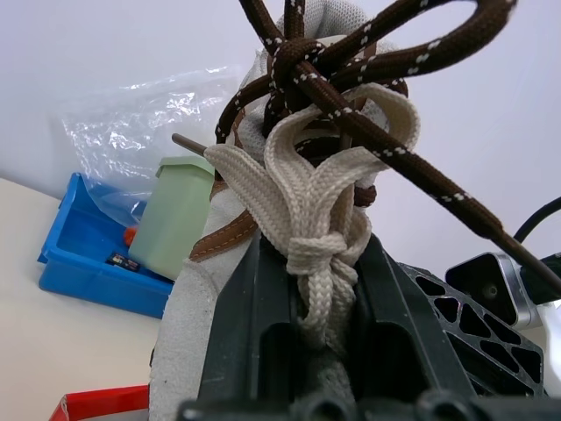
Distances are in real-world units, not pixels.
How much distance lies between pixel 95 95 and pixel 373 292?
0.564 m

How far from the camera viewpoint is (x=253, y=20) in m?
0.070

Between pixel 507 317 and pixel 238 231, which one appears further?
pixel 507 317

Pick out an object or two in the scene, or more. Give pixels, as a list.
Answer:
- dark laces (350,67)

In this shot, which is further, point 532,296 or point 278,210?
point 532,296

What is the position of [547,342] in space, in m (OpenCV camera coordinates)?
(0.131, 0.064, 0.166)

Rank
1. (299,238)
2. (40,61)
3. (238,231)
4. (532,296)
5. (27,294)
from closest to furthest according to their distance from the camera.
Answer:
(299,238) → (238,231) → (532,296) → (27,294) → (40,61)

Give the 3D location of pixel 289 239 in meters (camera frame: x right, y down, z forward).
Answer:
(0.002, 0.005, 0.065)

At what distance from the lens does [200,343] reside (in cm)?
8.1

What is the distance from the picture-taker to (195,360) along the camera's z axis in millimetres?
79

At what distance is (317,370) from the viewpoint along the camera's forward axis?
6.2cm

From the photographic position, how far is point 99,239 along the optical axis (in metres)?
0.499

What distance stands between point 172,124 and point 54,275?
0.933ft

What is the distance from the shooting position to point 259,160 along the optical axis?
85 millimetres

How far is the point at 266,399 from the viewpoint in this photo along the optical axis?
5.6 cm

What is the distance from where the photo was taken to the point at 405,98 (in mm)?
66

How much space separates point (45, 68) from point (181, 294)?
533 mm
